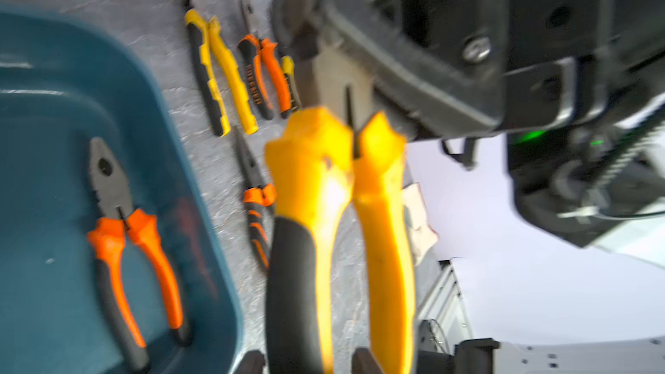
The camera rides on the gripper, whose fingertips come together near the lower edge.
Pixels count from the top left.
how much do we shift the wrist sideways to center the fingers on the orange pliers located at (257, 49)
Left by 5.4 centimetres.

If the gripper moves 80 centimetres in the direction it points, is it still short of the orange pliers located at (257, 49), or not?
No.

